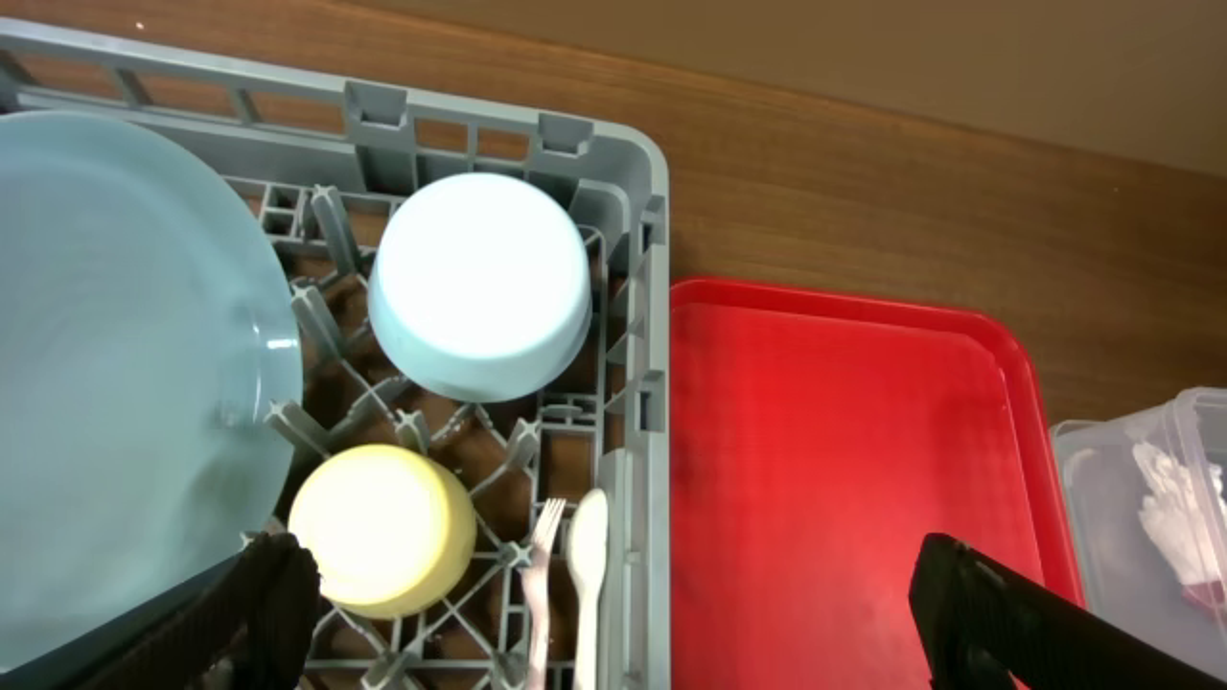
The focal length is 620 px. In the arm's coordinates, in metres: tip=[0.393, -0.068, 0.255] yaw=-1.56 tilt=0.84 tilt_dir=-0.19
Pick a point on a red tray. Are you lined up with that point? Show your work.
Red tray: pixel (857, 432)
Going straight down, the gripper lands at: (505, 578)
Offset right in the image ≈ 0.224 m
Offset up in the image ≈ 0.094 m
Image right, in the arm's axes = (cos(yaw), sin(yaw)) = (cos(-1.56), sin(-1.56)) = (0.011, -1.000)
Image up, in the arm's axes = (-sin(yaw), cos(yaw)) = (1.000, 0.011)
Move = offset right × image right + offset up × image up = 0.224 × (0.011, -1.000) + 0.094 × (1.000, 0.011) = (0.096, -0.223) m
Target = tip + move = (0.393, -0.068) + (0.096, -0.223) = (0.489, -0.291) m
Length of the move = √(0.096² + (-0.223)²) = 0.243 m
Lined up (within 0.02 m)? 0.243 ≥ 0.02, so no
